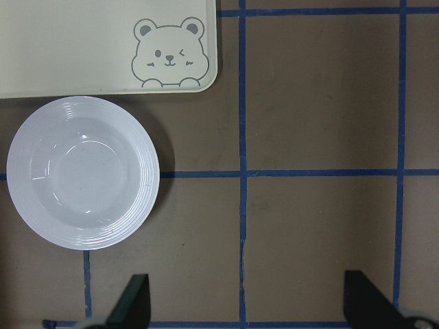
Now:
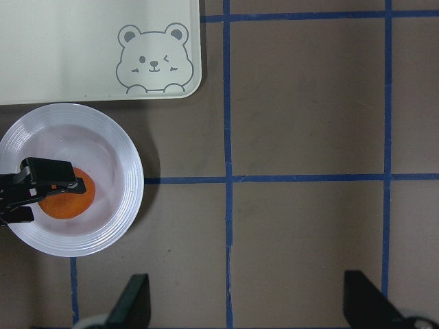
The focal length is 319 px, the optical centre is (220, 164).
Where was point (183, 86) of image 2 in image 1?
[198, 81]
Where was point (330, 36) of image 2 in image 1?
[345, 32]
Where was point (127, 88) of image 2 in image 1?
[143, 81]
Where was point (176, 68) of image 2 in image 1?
[192, 63]
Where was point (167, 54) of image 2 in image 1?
[182, 48]
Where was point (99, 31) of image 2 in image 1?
[115, 24]
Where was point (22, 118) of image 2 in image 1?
[38, 110]
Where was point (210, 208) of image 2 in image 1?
[225, 202]
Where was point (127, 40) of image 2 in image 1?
[142, 34]
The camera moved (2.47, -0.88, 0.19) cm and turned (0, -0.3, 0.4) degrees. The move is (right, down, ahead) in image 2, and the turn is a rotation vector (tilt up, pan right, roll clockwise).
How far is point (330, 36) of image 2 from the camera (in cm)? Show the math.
In image 1: (345, 32)
Lens distortion: small
Without the rotation = (345, 32) rotated by (0, 0.3, -0.4) degrees = (346, 31)
Shift in x = 346 − 330 = 16 px
Pixels from centre = 346 − 220 = 126 px
Depth = (focal length × move right − pixels from centre × move ahead) / shift = (319 × 2.47 − 126 × 0.19) / 16 = (787.93 − 23.94) / 16 = 763.99 / 16 = 47.7 cm
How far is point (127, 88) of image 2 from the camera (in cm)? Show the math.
In image 1: (143, 81)
Lens distortion: small
Without the rotation = (143, 81) rotated by (0, 0.3, -0.4) degrees = (144, 82)
Shift in x = 144 − 127 = 17 px
Pixels from centre = 144 − 220 = -76 px
Depth = (focal length × move right − pixels from centre × move ahead) / shift = (319 × 2.47 − (-76) × 0.19) / 17 = (787.93 − (-14.44)) / 17 = 802.37 / 17 = 47.2 cm
